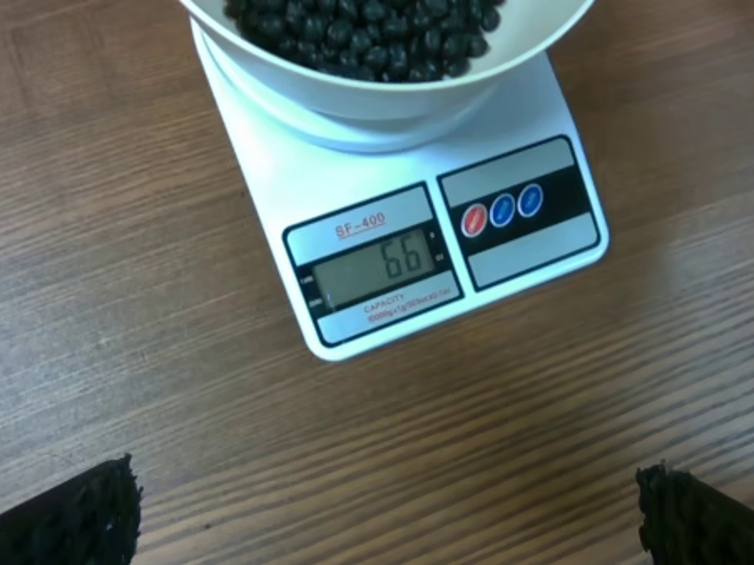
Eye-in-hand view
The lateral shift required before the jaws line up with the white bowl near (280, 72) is 36 mm left.
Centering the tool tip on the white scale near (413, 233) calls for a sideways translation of 5 mm right.
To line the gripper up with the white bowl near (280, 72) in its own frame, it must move 63 mm up.
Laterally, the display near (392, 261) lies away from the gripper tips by 4 mm left.
